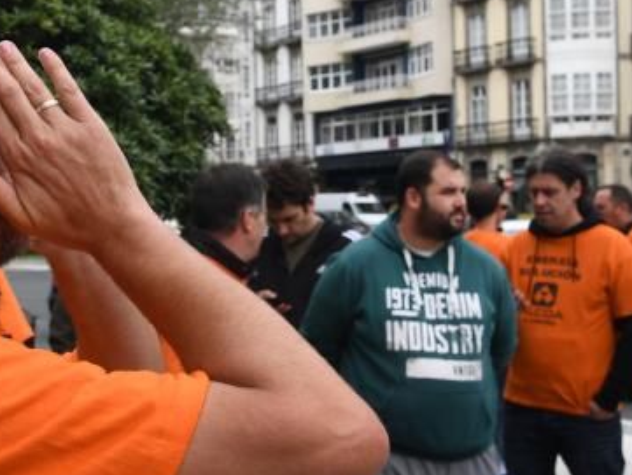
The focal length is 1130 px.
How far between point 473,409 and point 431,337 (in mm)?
320

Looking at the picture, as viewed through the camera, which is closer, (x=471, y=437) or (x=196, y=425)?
(x=196, y=425)

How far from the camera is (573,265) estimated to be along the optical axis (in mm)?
5546

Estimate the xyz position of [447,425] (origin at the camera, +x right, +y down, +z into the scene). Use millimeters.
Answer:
(496, 721, 4376)

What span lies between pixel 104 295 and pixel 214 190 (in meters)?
2.64

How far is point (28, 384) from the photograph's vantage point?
1.15m

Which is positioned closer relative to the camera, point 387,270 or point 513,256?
point 387,270

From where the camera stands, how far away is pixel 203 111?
7.37 metres

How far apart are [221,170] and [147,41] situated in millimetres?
3177

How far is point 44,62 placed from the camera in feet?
3.84

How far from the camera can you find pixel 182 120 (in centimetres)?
713

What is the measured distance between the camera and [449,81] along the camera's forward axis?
54.3 m

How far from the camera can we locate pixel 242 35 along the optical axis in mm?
29630

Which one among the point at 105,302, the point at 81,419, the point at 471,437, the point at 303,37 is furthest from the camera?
the point at 303,37

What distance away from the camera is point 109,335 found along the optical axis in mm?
1631

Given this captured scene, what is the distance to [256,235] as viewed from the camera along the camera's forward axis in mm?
4300

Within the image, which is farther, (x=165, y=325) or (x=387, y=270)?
(x=387, y=270)

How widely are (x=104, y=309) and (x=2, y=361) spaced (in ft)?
1.46

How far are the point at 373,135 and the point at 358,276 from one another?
178ft

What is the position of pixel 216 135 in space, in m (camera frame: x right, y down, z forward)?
(-0.70, -0.71, 7.82)

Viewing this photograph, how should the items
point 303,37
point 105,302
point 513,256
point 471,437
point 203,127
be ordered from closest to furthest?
point 105,302
point 471,437
point 513,256
point 203,127
point 303,37

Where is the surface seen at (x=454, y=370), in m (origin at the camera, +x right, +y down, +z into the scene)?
(0.53, 0.52, 4.45)

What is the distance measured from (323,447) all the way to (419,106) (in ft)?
181
